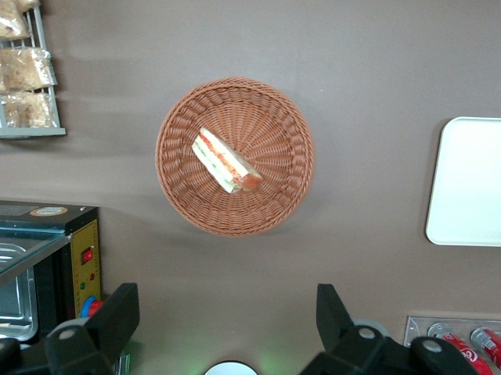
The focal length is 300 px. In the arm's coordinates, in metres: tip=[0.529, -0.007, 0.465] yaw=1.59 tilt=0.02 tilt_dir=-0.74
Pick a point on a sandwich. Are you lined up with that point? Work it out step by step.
Sandwich: at (225, 161)
Where the gripper would land: (247, 184)
Gap right in the picture ≈ -0.037 m
Gap up in the picture ≈ 0.038 m
Picture right, in the arm's axes = (cos(yaw), sin(yaw)) = (cos(1.59), sin(1.59)) = (-0.019, 1.000)
Picture up, in the arm's axes = (-sin(yaw), cos(yaw)) = (-1.000, -0.019)
Move = gap right * picture right + gap up * picture up = -0.037 * (-0.019, 1.000) + 0.038 * (-1.000, -0.019) = (-0.037, -0.038) m
Target = tip + move = (0.529, -0.007) + (-0.037, -0.038) = (0.492, -0.045) m
Distance to move = sqrt((-0.037)^2 + (-0.038)^2) = 0.053 m
Lined up (within 0.02 m)? 0.053 >= 0.02, so no
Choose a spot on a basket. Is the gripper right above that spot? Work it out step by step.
Basket: at (291, 126)
Where the gripper would land: (247, 184)
Gap right in the picture ≈ 0.082 m
Gap up in the picture ≈ 0.096 m
Picture right, in the arm's axes = (cos(yaw), sin(yaw)) = (cos(1.59), sin(1.59)) = (-0.019, 1.000)
Picture up, in the arm's axes = (-sin(yaw), cos(yaw)) = (-1.000, -0.019)
Move = gap right * picture right + gap up * picture up = 0.082 * (-0.019, 1.000) + 0.096 * (-1.000, -0.019) = (-0.098, 0.080) m
Target = tip + move = (0.529, -0.007) + (-0.098, 0.080) = (0.431, 0.073) m
Distance to move = sqrt((-0.098)^2 + 0.080^2) = 0.127 m
Lined up (within 0.02 m)? 0.127 >= 0.02, so no
